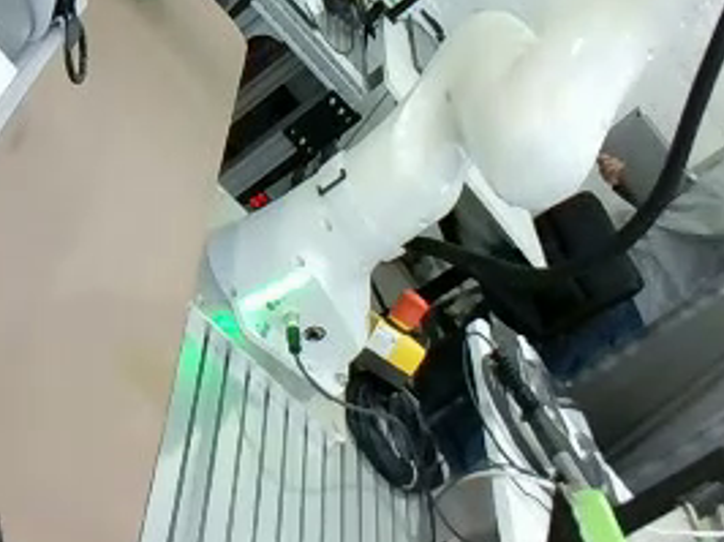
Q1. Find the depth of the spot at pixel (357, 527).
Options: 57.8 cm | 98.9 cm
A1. 98.9 cm

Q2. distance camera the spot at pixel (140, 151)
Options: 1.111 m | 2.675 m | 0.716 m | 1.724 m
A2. 0.716 m

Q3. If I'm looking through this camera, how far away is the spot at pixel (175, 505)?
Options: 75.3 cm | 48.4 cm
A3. 75.3 cm

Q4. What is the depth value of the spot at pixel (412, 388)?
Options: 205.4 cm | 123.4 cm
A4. 123.4 cm

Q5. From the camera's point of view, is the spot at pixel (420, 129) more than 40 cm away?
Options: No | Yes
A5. Yes

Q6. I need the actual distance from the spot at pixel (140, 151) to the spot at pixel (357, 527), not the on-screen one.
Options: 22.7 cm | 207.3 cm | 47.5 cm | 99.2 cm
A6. 47.5 cm

